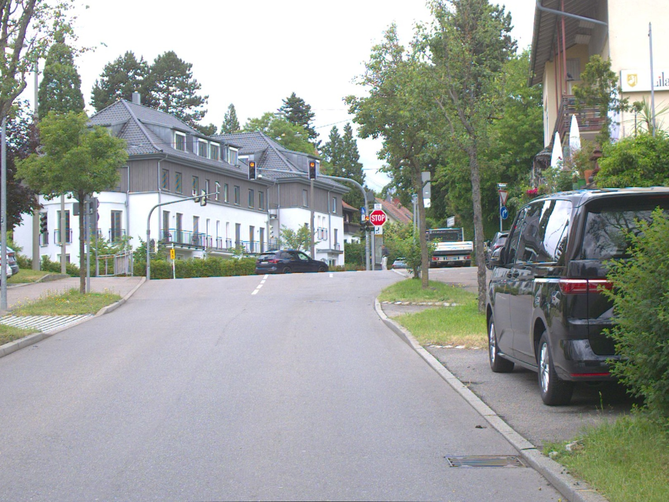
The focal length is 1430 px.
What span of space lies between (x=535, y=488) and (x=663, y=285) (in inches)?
62.0

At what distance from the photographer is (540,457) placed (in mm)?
9937

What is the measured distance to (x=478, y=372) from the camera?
16.0 m

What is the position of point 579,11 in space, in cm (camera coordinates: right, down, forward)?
(754, -732, 4422)

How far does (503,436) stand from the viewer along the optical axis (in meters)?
11.2

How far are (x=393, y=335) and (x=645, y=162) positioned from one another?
6222mm

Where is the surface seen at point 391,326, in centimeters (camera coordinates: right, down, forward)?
(98, 129, 2444)

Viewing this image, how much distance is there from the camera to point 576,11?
43966 mm

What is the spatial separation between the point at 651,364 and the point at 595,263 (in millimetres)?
2582

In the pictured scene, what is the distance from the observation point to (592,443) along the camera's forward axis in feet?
32.0

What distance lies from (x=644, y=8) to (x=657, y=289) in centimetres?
3243

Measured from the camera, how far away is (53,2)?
2290cm

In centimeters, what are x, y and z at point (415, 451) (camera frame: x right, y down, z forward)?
(60, 146, 1053)

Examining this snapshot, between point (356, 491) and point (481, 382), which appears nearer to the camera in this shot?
point (356, 491)

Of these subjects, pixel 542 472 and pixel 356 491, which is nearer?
pixel 356 491

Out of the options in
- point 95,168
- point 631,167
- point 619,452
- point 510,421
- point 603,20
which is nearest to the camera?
point 619,452

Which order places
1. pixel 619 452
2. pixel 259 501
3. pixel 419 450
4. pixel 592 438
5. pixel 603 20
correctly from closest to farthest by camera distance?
pixel 259 501
pixel 619 452
pixel 592 438
pixel 419 450
pixel 603 20

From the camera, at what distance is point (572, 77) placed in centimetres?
5083

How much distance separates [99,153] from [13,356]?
14307 millimetres

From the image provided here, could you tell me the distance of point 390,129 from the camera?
32.7 metres

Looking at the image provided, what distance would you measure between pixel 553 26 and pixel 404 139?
13.3m

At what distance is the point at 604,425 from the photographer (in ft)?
37.6

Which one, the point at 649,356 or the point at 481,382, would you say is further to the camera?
the point at 481,382
